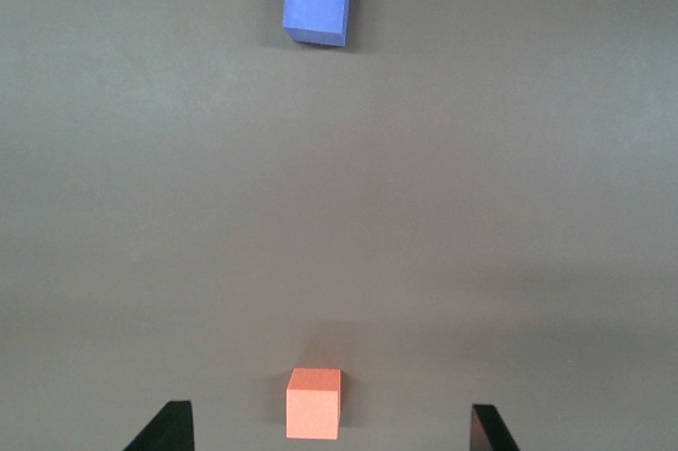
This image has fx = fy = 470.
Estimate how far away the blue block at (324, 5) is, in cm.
47.0
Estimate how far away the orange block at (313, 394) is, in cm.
54.6
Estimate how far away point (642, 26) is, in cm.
52.2
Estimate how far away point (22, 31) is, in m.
0.521
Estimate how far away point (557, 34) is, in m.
0.523
